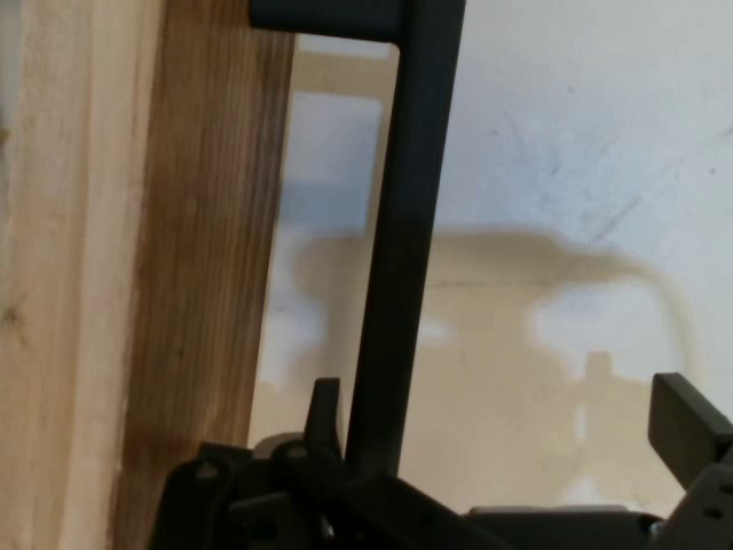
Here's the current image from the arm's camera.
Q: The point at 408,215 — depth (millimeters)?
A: Roughly 155 millimeters.
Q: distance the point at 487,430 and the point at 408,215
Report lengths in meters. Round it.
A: They're about 0.12 meters apart.
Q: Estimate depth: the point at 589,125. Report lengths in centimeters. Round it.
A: That's 24 centimeters.
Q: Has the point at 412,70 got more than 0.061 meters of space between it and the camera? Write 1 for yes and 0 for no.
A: 1
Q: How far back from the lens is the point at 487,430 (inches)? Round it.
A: Close to 10 inches.
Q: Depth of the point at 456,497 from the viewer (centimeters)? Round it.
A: 25 centimeters, roughly.
